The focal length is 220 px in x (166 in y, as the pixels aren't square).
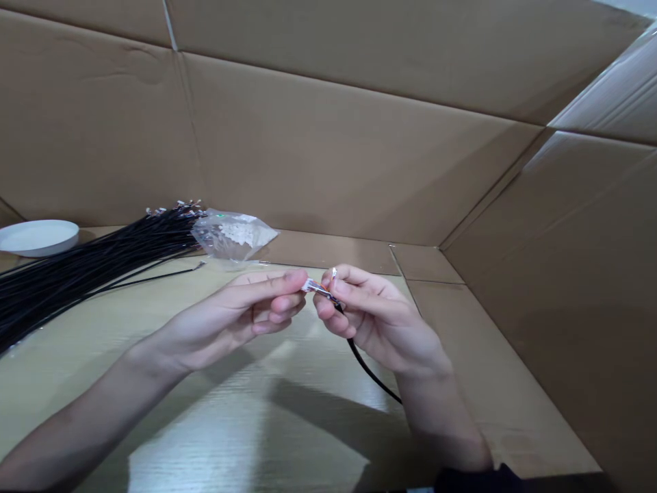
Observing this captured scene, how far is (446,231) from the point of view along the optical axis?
2.255 feet

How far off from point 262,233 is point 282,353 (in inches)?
14.87

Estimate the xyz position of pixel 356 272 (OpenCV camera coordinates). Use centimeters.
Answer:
(2.4, 2.9, 19.0)

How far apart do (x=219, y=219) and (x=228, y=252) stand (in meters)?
0.10

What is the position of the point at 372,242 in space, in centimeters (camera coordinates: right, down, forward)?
(13.8, -1.7, 69.2)

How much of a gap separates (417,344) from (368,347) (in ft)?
0.15

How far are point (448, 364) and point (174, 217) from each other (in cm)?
61.0

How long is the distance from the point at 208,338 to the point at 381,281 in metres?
0.14

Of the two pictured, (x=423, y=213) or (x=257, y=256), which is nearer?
(x=257, y=256)

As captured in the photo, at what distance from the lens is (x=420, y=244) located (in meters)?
0.74

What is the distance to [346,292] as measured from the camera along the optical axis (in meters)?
0.15

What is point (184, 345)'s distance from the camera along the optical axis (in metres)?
0.15

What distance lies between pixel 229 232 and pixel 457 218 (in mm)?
643

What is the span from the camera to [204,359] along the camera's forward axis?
0.16 m

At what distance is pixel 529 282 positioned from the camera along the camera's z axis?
45.6 cm

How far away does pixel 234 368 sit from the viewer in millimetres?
339

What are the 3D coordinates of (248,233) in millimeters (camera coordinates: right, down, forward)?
(-213, -45, 584)

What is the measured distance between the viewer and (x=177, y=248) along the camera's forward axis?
0.51m

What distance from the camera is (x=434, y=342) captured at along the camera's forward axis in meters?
0.17
